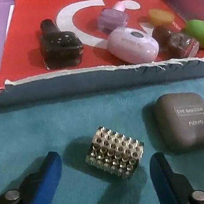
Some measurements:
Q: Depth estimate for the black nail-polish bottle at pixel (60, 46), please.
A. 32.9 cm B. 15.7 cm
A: B
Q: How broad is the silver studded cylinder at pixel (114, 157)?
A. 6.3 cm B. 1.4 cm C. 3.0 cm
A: C
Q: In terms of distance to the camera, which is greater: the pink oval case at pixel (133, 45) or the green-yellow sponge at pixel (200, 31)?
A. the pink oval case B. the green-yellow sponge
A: B
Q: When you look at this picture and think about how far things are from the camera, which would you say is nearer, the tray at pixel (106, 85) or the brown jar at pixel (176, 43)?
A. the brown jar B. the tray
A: B
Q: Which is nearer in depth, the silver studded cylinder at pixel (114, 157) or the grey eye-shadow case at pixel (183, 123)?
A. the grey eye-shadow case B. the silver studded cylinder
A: B
